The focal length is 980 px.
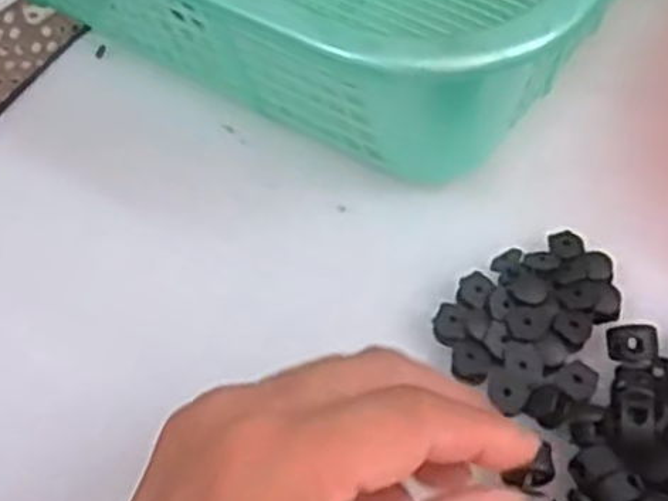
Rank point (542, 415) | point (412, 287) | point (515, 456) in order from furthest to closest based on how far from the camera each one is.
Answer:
1. point (412, 287)
2. point (542, 415)
3. point (515, 456)

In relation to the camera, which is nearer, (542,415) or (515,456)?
(515,456)

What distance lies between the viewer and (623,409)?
0.309 metres

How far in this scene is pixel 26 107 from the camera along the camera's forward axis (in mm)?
431

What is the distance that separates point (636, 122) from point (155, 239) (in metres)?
0.204

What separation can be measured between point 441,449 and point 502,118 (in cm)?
15.4

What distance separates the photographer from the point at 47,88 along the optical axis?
44.0cm

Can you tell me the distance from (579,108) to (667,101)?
0.038 m

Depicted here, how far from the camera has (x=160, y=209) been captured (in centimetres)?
39.4

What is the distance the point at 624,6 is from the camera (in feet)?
1.440

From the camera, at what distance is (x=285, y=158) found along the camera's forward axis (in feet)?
1.331

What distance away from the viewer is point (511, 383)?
33.1cm

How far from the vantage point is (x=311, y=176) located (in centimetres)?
40.0

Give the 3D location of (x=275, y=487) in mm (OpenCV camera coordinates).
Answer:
(-13, 53, 231)

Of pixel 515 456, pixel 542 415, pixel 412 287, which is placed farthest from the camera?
pixel 412 287

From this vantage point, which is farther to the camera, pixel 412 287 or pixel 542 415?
pixel 412 287

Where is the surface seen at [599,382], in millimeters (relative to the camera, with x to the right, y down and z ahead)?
(90, 44, 334)

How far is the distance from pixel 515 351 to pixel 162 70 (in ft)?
0.681

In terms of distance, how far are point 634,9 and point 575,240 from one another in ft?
0.463

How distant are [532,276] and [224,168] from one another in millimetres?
134

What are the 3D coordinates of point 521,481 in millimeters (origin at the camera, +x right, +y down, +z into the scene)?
(59, 71, 314)

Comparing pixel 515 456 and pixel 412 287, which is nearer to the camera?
pixel 515 456

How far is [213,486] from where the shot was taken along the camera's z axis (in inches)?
9.27
